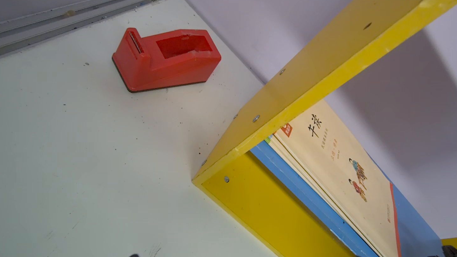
<question>To crop the cream book out of the photo while keeping the red tape dispenser, which edge should you trim from: bottom or top?</question>
<answer>bottom</answer>
<question>With only leftward moves allowed in the camera's view, which of the cream book or the red tape dispenser should be moved to close the gap between them?</question>
<answer>the cream book</answer>
<question>Shifting the cream book which way, left or right in the camera view, would widen the horizontal gap between it and the red tape dispenser?</question>
<answer>right</answer>
